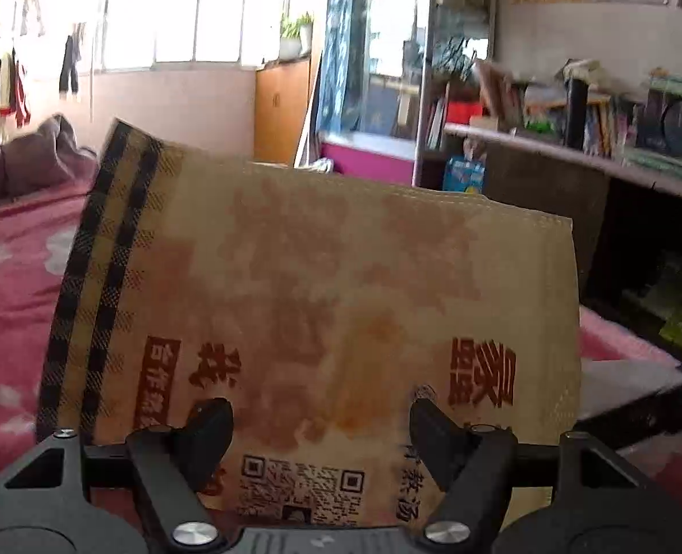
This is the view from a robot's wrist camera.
The surface at 331,118 appears at a camera distance of two hundred ten centimetres.
The actual distance between the surface at 343,331 and the surface at 174,128 is close to three hundred thirty-one centimetres.
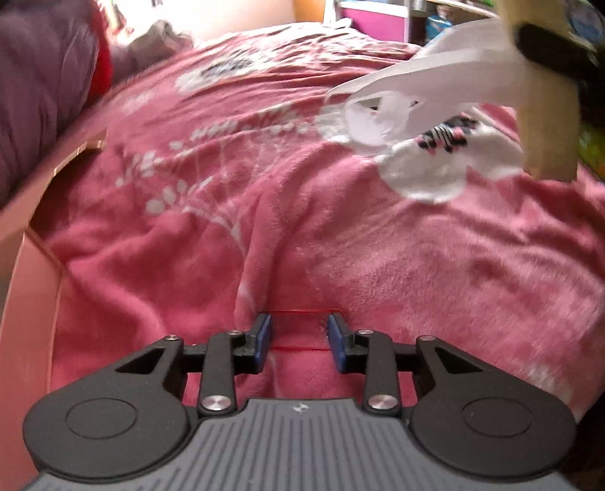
The surface at 310,173 appears at a camera distance of twenty-two centimetres.
The actual distance between the surface at 451,348 and the surface at 174,354 is close to nine centimetres.
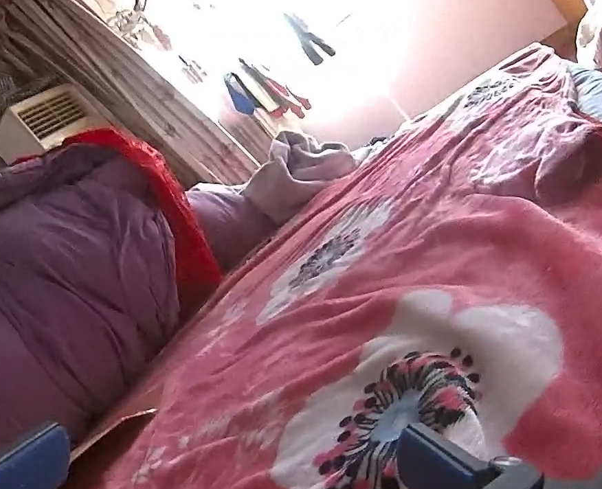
The surface at 538,36 appears at a camera distance of two hundred ninety-one centimetres.
The actual distance between the surface at 209,154 and the surface at 297,189 is close to one hundred forty-eight centimetres.
